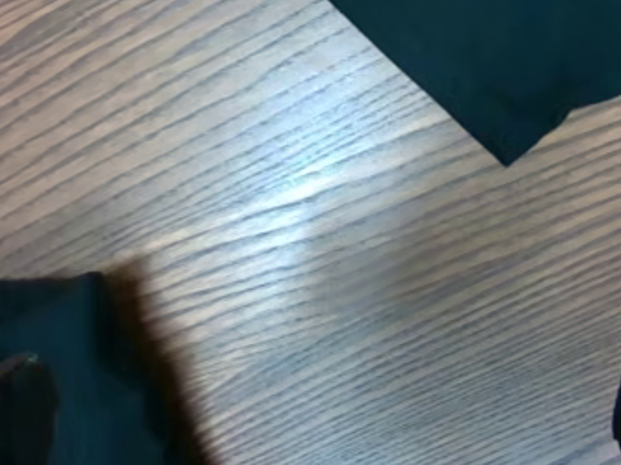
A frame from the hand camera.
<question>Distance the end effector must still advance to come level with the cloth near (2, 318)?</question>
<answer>The cloth near (2, 318): 14.3 cm.</answer>
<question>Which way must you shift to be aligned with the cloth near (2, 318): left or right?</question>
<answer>I'm going with left.</answer>
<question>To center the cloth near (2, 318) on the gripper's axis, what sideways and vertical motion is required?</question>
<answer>Go 15.0 cm left and 10.3 cm down.</answer>
